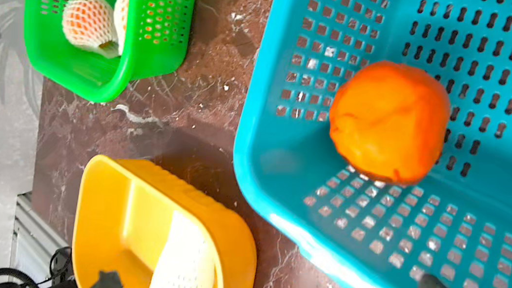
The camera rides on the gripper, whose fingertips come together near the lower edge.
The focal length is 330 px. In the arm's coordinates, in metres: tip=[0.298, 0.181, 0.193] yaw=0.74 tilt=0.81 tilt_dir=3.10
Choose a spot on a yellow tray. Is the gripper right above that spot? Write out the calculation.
Yellow tray: at (131, 197)
Spot straight below the gripper: (399, 201)
Offset right in the image ≈ -0.347 m
Offset up in the image ≈ -0.048 m
Image right, in the arm's axes = (cos(yaw), sin(yaw)) = (cos(0.74), sin(0.74)) = (0.738, 0.674)
Image up, in the arm's axes = (-sin(yaw), cos(yaw)) = (-0.674, 0.738)
Move = offset right · image right + offset up · image up = -0.347 · (0.738, 0.674) + (-0.048) · (-0.674, 0.738) = (-0.224, -0.269) m
New position = tip + move = (0.298, 0.181) + (-0.224, -0.269) = (0.074, -0.088) m
Distance to move = √((-0.224)² + (-0.269)²) = 0.350 m
Lined up (within 0.02 m)? 0.350 ≥ 0.02, so no
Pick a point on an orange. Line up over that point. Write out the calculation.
Orange: at (388, 116)
Spot straight below the gripper: (399, 201)
Offset right in the image ≈ 0.002 m
Offset up in the image ≈ 0.048 m
Image right, in the arm's axes = (cos(yaw), sin(yaw)) = (cos(0.74), sin(0.74)) = (0.738, 0.674)
Image up, in the arm's axes = (-sin(yaw), cos(yaw)) = (-0.674, 0.738)
Move = offset right · image right + offset up · image up = 0.002 · (0.738, 0.674) + 0.048 · (-0.674, 0.738) = (-0.031, 0.037) m
New position = tip + move = (0.298, 0.181) + (-0.031, 0.037) = (0.267, 0.218) m
Distance to move = √((-0.031)² + 0.037²) = 0.048 m
Lined up to begin with (within 0.02 m)? 0.048 ≥ 0.02, so no
